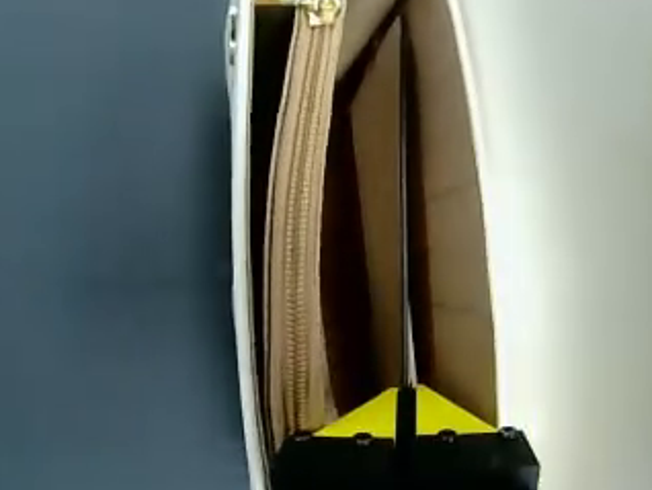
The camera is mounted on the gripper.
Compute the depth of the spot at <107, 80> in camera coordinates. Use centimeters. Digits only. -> 18.0
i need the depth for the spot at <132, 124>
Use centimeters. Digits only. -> 18.4
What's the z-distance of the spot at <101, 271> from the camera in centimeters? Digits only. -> 17.4
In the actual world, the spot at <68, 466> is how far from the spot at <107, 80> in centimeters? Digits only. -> 17.8
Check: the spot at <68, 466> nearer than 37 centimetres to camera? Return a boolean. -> True
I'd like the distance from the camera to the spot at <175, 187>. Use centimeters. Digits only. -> 19.1
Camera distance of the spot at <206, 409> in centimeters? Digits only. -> 18.5
